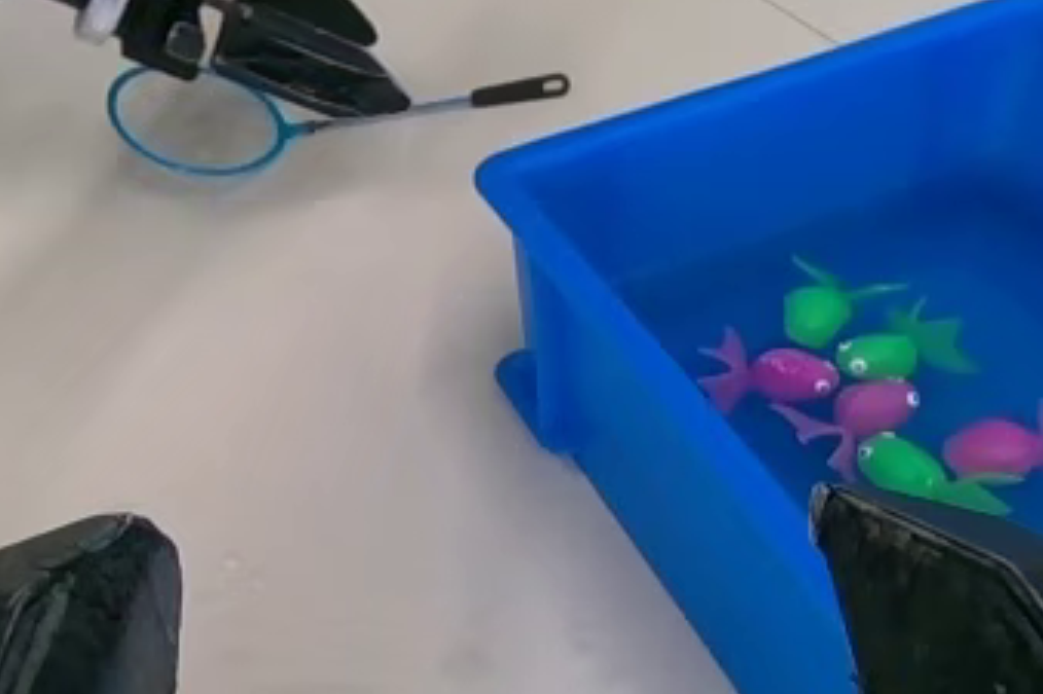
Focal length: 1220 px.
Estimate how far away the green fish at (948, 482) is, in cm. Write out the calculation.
True size ≈ 3.7 cm
Edges: (860, 451), (1000, 500)
Apparent size = √((1000 - 860)² + (500 - 451)²) = 148 px
Depth = focal length × true size / apparent size = 1220 × 3.7 / 148 = 30.5 cm
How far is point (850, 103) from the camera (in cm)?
34.9
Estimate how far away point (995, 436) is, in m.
0.314
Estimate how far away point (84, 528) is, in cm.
8.9
